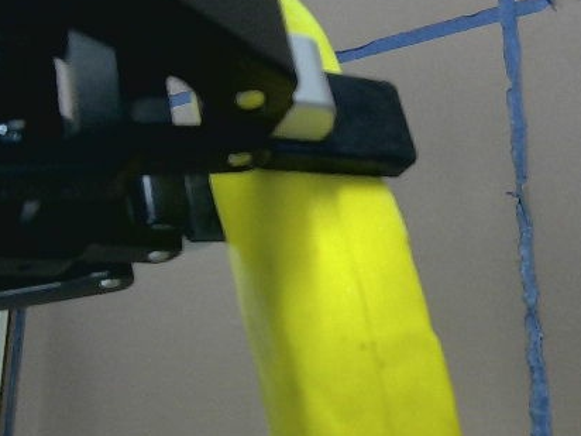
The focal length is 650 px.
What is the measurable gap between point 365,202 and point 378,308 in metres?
0.02

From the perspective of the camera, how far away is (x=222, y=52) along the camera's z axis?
0.333 feet

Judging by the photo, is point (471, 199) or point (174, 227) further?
point (471, 199)

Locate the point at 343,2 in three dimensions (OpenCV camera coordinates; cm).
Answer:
(3.5, -14.5, 43.7)

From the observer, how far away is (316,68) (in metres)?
0.13

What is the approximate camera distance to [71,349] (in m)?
0.49

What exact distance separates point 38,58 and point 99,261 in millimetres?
60

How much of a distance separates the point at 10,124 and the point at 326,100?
0.184 ft

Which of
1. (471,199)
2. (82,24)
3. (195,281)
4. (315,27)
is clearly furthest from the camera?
(195,281)

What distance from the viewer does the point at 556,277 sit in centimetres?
33.0

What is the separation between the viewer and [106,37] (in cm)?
9.5

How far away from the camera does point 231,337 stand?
0.42 meters

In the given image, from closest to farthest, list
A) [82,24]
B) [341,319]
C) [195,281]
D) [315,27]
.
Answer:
1. [82,24]
2. [341,319]
3. [315,27]
4. [195,281]

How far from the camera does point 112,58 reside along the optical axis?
11.3 centimetres

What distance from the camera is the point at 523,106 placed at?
359 mm

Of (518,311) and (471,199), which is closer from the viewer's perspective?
(518,311)

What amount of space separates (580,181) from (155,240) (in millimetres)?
257

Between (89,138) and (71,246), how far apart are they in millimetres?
42

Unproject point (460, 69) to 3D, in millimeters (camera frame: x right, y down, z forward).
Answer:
(100, -87, 383)

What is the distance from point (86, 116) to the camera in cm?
11.0

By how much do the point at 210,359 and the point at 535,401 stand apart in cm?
20.4

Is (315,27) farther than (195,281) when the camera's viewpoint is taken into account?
No

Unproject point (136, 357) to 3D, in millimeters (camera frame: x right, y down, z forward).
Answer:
(-108, 98, 461)
